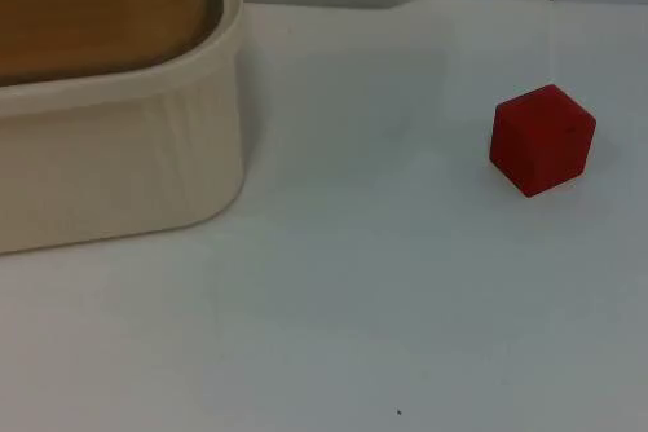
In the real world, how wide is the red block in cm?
~7.9 cm
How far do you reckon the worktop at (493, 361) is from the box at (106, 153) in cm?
~26.2 cm
